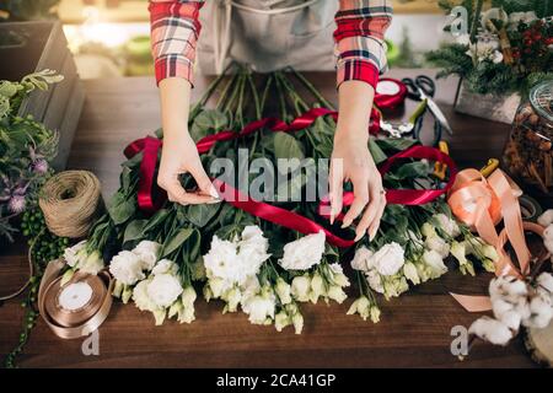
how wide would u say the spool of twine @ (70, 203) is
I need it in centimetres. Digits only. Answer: 8.3
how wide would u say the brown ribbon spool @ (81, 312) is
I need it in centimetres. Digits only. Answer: 9.6
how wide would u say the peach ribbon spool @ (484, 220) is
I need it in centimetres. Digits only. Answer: 10.9
